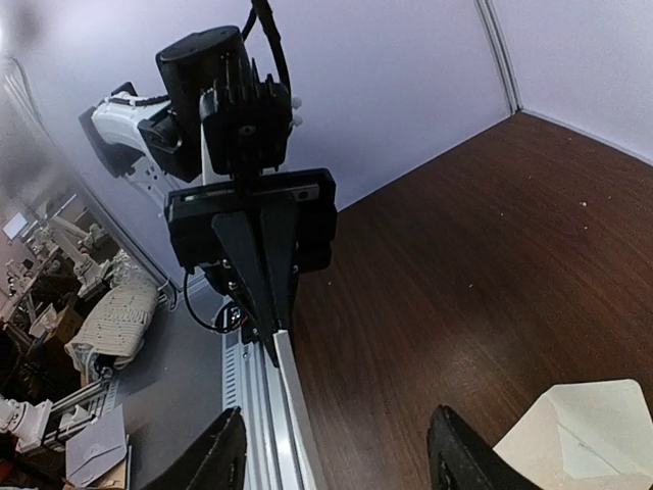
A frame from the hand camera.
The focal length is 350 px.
which way to nudge the arm for the envelope @ column 584, row 438, left or right
a) right b) left
Answer: a) right
What distance separates the envelope @ column 584, row 438 from the camera?
a) 2.4 in b) 9.4 in c) 3.8 in d) 6.0 in
Answer: b) 9.4 in
